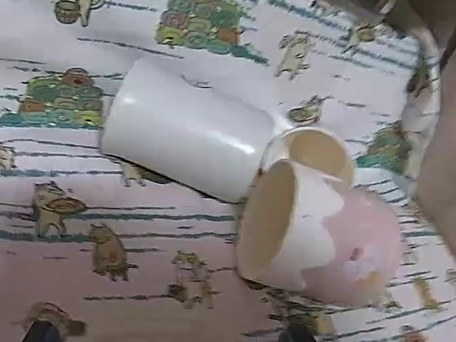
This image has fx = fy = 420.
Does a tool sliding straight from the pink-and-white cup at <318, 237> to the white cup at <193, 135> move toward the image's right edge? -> No.
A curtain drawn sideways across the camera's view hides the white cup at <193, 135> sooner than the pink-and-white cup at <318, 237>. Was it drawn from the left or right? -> Left.
